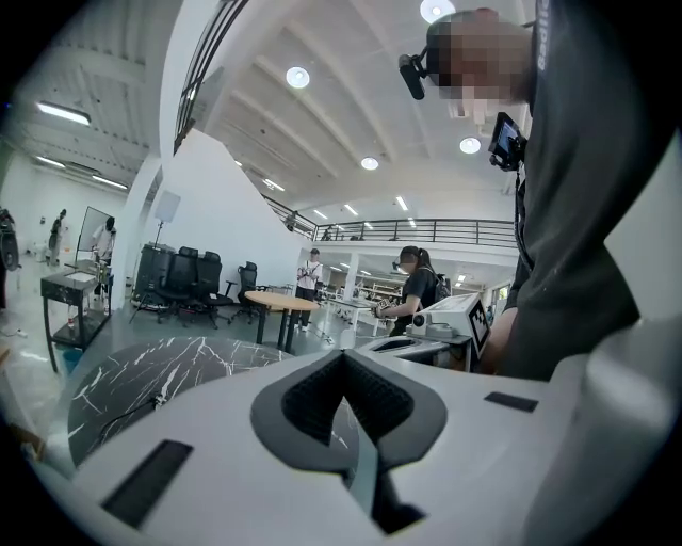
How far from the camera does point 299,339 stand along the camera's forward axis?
2698mm

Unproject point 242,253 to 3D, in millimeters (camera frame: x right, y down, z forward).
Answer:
(-2275, -429, 3345)

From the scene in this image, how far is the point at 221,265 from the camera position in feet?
7.94

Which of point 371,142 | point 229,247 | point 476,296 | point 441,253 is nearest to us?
point 476,296

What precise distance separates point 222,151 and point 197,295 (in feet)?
10.46

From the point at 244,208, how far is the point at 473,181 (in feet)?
21.22

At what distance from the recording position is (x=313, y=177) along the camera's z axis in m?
6.46

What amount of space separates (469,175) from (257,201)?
616.2 cm

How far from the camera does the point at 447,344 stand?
149 millimetres

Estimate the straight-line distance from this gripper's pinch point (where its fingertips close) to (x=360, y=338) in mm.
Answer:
3649

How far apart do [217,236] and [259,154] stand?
4665 mm

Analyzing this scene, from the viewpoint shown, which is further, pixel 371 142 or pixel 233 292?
pixel 371 142

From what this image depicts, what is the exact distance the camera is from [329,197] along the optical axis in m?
6.63

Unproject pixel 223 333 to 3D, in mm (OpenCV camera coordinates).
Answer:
(-1706, 886, 1935)

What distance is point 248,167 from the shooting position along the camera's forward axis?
587.1cm

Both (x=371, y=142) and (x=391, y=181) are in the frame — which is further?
(x=391, y=181)

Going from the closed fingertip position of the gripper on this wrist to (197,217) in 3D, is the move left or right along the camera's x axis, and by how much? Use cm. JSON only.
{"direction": "left", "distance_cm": 286.7}

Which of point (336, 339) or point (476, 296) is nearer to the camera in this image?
point (476, 296)

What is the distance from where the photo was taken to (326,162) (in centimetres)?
551.5

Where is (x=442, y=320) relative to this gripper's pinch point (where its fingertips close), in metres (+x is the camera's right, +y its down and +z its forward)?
(0.119, 0.008, 0.069)

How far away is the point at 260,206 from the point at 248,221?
522 millimetres

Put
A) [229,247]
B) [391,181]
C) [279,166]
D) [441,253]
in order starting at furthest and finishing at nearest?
[279,166] > [391,181] > [441,253] > [229,247]

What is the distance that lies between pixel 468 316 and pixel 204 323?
9.731ft

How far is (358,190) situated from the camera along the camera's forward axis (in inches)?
232.01

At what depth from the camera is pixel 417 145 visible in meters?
3.94

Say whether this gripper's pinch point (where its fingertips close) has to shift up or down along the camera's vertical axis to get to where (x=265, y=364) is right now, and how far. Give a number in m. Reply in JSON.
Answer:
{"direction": "down", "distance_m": 0.319}

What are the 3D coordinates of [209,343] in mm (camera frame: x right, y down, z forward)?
(-573, 313, 548)
